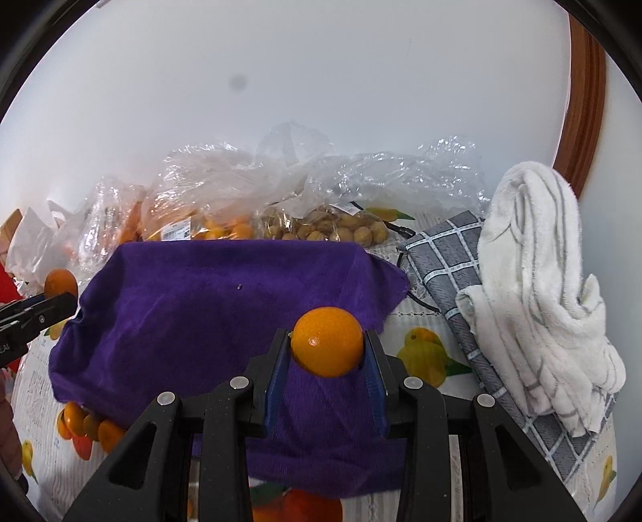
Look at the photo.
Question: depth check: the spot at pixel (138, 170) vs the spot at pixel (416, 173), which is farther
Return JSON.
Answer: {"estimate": "spot at pixel (138, 170)"}

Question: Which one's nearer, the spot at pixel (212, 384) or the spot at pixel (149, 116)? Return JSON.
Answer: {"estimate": "spot at pixel (212, 384)"}

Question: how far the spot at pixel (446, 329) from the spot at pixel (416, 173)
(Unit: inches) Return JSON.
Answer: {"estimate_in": 6}

